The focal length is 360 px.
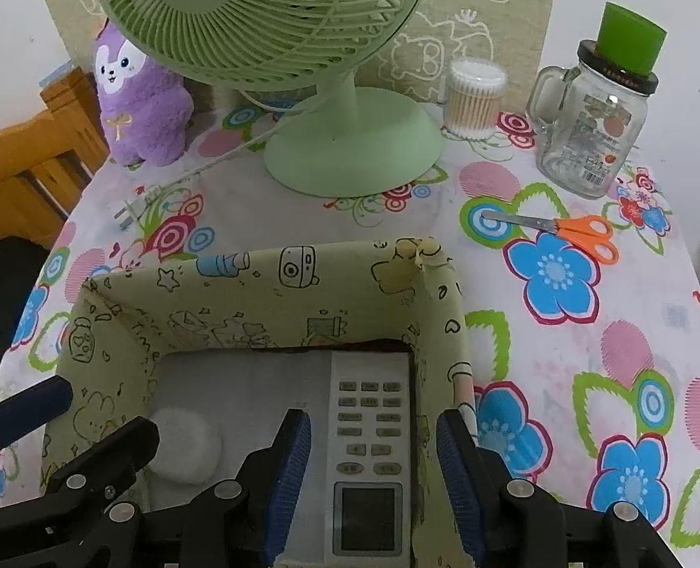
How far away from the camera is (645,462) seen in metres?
0.164

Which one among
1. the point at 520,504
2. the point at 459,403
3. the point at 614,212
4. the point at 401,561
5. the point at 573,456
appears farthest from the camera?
the point at 614,212

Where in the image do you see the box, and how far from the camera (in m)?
[269, 285], 0.162 m

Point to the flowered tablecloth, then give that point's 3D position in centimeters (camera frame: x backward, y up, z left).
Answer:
(582, 338), at (-21.8, -3.4, -16.4)

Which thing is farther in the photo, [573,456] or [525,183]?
[525,183]

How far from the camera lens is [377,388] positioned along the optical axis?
18.7 centimetres

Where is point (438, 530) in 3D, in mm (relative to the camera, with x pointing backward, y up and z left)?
(-114, -95, -33)

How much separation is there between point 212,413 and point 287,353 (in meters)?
0.063

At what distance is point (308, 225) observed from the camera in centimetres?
29.2

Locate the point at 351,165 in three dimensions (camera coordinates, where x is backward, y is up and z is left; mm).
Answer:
(-307, 104, 0)

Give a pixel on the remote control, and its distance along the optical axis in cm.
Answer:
(369,450), 17.1 cm

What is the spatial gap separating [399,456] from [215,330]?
0.395 ft

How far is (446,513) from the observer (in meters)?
0.107

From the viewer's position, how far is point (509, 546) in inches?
2.08

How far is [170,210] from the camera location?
328 millimetres

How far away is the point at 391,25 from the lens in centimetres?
16.0

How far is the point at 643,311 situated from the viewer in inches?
8.77

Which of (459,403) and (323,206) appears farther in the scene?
(323,206)

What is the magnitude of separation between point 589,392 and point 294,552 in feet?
0.700

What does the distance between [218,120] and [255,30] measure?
0.288m
